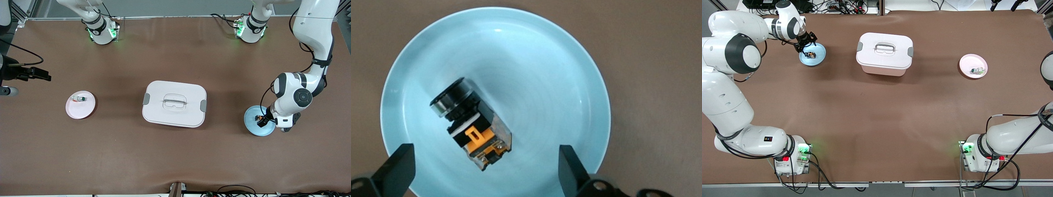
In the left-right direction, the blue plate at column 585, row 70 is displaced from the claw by eight centimetres to the right.
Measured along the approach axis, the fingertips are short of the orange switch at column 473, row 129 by two centimetres.
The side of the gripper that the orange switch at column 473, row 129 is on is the left.
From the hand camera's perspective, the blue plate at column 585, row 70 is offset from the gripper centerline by six centimetres up.
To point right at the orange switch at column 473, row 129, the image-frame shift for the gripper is up.
